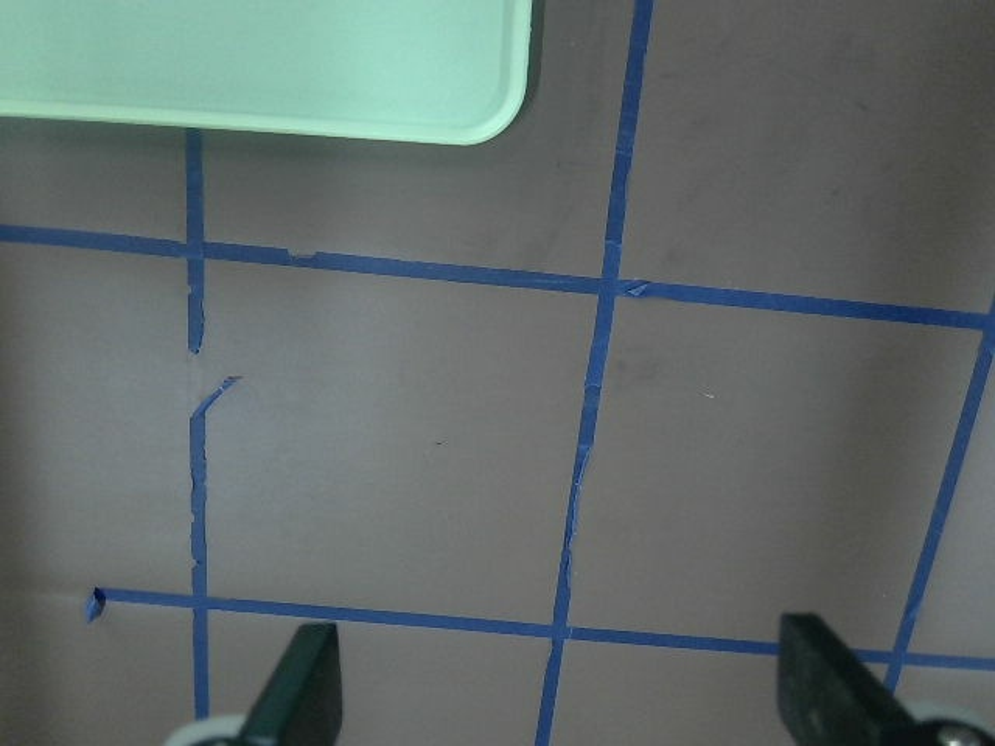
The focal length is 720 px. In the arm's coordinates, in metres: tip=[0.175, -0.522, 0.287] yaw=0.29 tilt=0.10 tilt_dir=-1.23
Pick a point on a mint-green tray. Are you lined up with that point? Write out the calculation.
Mint-green tray: at (426, 70)
Where the gripper would land: (520, 373)
Gap right in the picture ≈ -0.049 m
Gap up in the picture ≈ 0.173 m
Picture right, in the arm's axes = (cos(yaw), sin(yaw)) = (cos(0.29), sin(0.29)) = (0.958, 0.286)
Picture up, in the arm's axes = (-sin(yaw), cos(yaw)) = (-0.286, 0.958)
Move = gap right · picture right + gap up · picture up = -0.049 · (0.958, 0.286) + 0.173 · (-0.286, 0.958) = (-0.096, 0.152) m
Target = tip + move = (0.175, -0.522) + (-0.096, 0.152) = (0.079, -0.370) m
Distance to move = √((-0.096)² + 0.152²) = 0.180 m
Lined up (within 0.02 m)? 0.180 ≥ 0.02, so no
